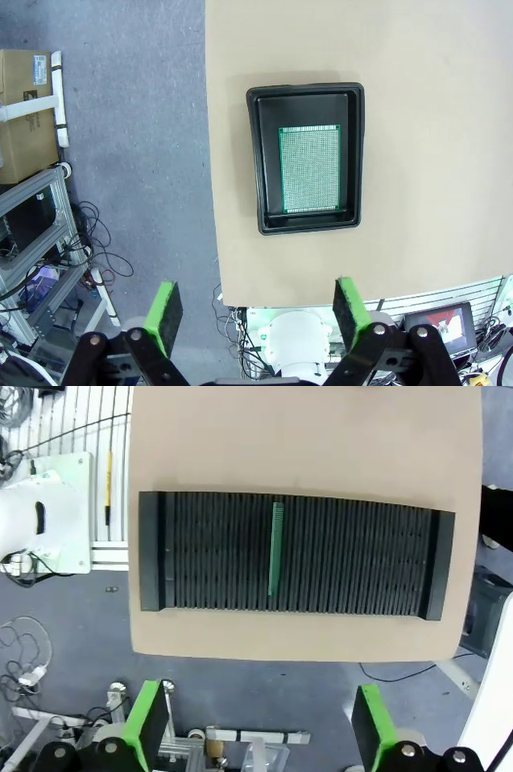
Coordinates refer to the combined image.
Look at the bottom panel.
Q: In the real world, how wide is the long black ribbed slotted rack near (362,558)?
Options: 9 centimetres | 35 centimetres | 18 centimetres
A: 18 centimetres
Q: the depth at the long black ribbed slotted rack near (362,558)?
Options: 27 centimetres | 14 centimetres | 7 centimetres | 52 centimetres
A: 52 centimetres
